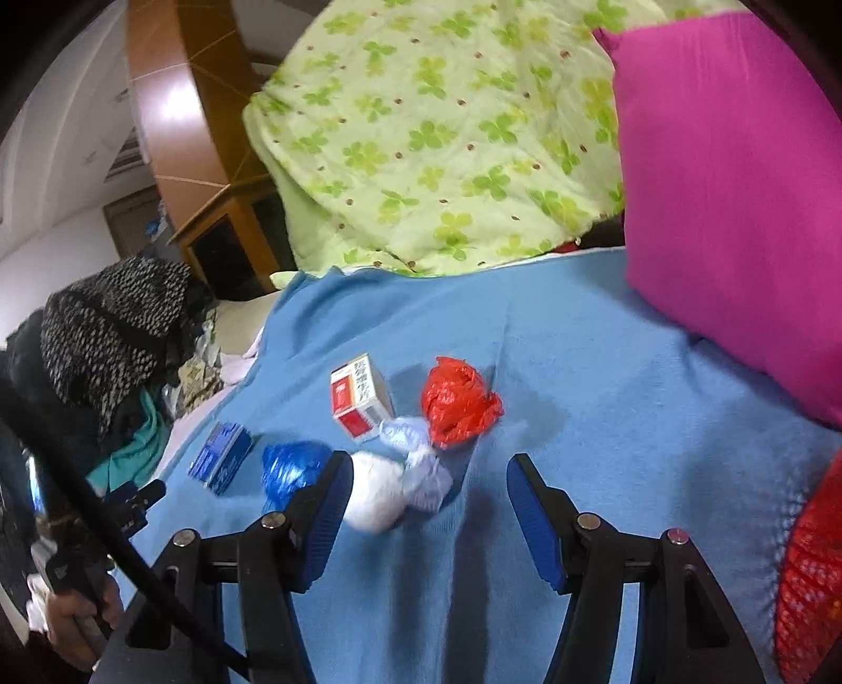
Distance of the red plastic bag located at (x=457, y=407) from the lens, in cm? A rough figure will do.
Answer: approximately 24 centimetres
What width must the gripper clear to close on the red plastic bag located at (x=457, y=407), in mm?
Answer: approximately 55 millimetres
